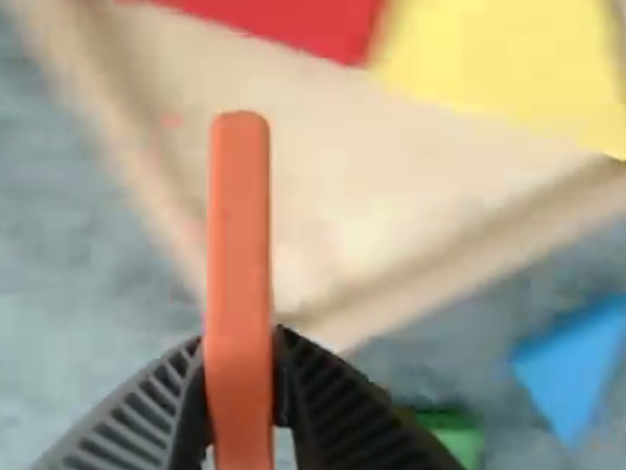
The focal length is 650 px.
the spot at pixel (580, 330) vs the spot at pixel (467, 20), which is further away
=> The spot at pixel (580, 330)
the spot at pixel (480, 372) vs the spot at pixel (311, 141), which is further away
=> The spot at pixel (480, 372)
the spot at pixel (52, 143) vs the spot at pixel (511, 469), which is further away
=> The spot at pixel (511, 469)
